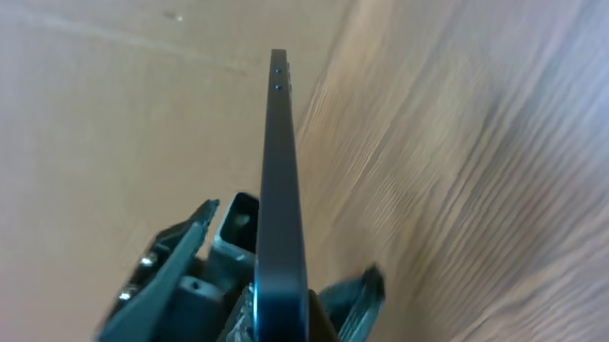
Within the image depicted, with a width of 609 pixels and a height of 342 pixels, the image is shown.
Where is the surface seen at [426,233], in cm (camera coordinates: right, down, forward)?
(13.5, 6.9, 38.8)

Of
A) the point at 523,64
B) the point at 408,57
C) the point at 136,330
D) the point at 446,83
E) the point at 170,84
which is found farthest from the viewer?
the point at 170,84

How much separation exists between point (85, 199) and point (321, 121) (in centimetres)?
36.9

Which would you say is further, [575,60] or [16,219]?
[16,219]

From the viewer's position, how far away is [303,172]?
577 mm

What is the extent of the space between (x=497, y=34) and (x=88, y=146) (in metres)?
0.489

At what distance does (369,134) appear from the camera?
45.9cm

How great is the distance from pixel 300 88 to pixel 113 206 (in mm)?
342

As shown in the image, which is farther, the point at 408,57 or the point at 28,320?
the point at 28,320

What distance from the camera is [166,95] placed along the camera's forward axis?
1.487 ft

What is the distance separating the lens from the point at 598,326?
0.269 meters

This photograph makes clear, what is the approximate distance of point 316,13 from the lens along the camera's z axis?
1.579 ft

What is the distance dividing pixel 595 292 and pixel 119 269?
655 mm

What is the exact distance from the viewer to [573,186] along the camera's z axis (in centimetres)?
28.3

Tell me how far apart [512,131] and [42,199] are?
571 millimetres

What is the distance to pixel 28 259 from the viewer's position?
1.662 ft

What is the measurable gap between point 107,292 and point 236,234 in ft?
1.772

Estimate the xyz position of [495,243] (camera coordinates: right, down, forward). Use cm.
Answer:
(17.8, 6.8, 33.0)

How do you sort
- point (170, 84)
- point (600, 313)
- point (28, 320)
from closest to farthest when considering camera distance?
point (600, 313), point (170, 84), point (28, 320)

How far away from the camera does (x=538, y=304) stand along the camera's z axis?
0.300 meters

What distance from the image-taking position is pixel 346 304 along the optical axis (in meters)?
0.179

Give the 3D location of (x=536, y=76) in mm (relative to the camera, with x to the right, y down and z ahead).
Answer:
(199, -81, 306)
